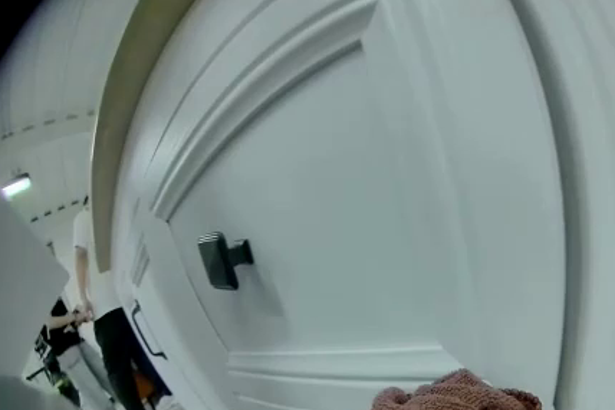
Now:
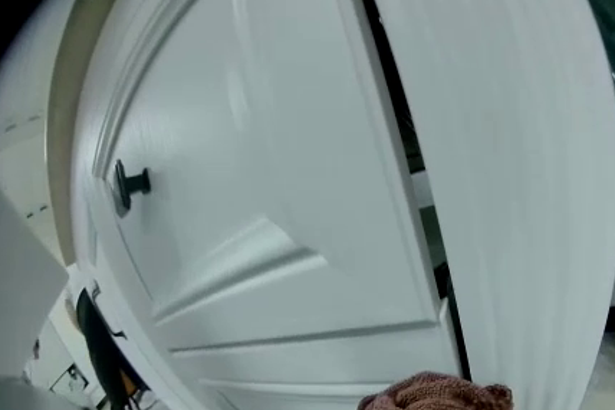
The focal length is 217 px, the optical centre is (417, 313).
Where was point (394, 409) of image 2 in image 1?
on the gripper
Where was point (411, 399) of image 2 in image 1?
on the gripper
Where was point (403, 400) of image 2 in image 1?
on the gripper
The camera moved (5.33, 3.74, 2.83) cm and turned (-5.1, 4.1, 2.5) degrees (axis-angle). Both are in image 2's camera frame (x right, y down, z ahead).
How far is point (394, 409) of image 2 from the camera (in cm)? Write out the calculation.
In image 1: it moves with the camera, so can't triangulate
Estimated depth ≈ 8.1 cm
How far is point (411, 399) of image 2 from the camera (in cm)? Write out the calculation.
In image 1: it moves with the camera, so can't triangulate
Estimated depth ≈ 8.6 cm
